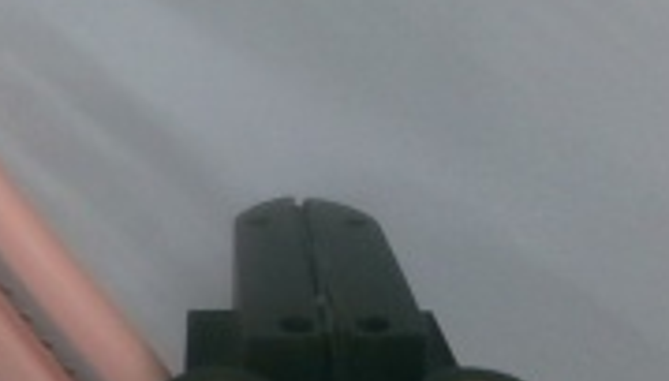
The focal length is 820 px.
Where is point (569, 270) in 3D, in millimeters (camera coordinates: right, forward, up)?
(37, 134, -13)

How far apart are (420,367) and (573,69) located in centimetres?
8.9

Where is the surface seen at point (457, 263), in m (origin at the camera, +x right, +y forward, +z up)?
(0.019, 0.133, -0.012)

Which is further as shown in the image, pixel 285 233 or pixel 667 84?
pixel 667 84

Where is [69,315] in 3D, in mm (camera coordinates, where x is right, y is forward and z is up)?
(-27, 79, -13)

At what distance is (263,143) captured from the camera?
13.9 centimetres

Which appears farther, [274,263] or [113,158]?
[113,158]

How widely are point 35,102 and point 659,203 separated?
0.350 feet

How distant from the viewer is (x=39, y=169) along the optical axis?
133mm

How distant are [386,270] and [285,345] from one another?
16 mm

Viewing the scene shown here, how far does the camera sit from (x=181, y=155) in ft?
0.45

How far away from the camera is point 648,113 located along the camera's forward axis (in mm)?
147

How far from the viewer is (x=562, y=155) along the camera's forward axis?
143 millimetres

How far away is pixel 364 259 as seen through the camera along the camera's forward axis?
9.0 centimetres

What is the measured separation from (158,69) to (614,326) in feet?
0.28

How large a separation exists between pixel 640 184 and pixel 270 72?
0.07 meters

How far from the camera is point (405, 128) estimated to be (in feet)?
0.47

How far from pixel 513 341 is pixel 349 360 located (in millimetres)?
60

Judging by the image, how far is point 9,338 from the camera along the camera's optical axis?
2.99 inches

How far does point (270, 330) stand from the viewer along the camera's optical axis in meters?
0.08

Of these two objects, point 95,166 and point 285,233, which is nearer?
point 285,233
